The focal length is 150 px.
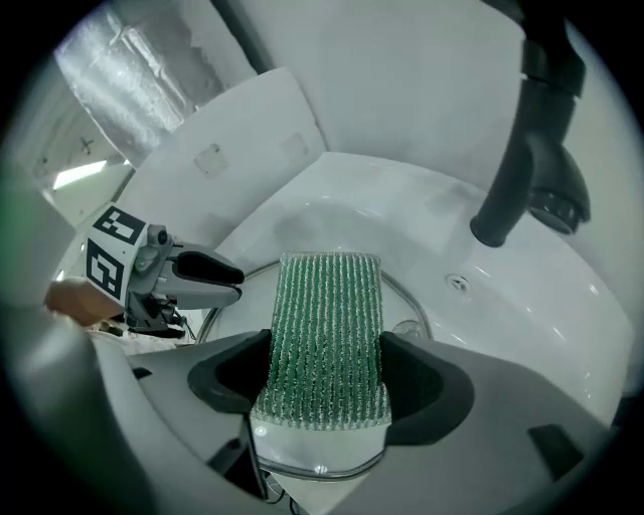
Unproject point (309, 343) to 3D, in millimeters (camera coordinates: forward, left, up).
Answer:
(80, 9, -50)

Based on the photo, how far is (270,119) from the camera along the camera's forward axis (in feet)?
0.82

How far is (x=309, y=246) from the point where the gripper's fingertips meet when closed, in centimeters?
20.0

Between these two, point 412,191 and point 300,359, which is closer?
point 300,359

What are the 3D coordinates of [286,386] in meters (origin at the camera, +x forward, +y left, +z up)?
(0.067, 0.021, -0.071)

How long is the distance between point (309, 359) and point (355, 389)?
3.0 cm

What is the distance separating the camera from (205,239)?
30.7 cm

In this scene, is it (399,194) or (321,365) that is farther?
(399,194)

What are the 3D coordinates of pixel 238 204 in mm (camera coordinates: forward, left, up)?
(316, 199, 122)

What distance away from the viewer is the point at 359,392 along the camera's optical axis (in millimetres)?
64

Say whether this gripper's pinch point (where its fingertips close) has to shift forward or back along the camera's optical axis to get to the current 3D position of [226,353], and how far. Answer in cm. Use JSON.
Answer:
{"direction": "back", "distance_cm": 5.6}

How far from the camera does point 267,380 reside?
0.07 metres

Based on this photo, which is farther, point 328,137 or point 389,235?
point 328,137

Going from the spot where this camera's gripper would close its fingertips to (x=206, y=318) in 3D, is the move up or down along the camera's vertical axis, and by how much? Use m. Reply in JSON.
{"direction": "down", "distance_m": 0.032}

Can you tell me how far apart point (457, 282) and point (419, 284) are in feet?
0.20

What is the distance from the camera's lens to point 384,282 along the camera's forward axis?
0.823 feet

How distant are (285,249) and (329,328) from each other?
0.701ft

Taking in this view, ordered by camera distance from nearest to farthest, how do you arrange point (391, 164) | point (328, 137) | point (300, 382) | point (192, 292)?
point (300, 382)
point (192, 292)
point (391, 164)
point (328, 137)

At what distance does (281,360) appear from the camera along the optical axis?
0.246ft

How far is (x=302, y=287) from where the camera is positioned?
0.10 m

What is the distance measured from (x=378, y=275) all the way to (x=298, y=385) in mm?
86

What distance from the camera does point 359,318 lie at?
0.09m

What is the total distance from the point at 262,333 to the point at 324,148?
1.441ft

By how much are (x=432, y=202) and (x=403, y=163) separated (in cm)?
9.4

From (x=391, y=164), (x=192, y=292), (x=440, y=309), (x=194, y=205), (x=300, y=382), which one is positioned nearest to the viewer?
(x=300, y=382)

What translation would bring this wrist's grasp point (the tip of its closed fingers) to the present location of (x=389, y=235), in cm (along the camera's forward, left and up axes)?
(8.5, -9.4, 8.1)

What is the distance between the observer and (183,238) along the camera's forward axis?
273mm
